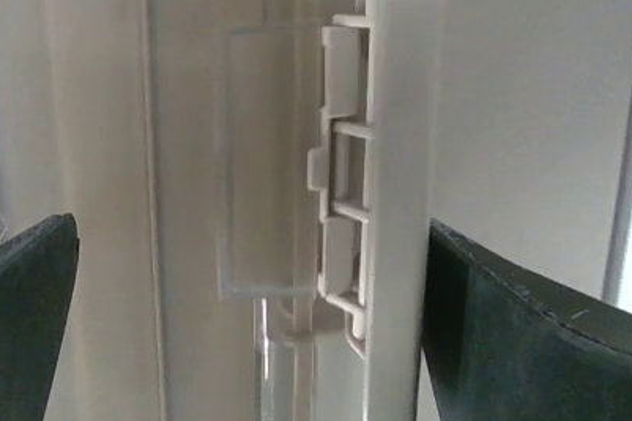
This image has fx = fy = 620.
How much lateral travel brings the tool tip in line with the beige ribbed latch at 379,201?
0.025 m right
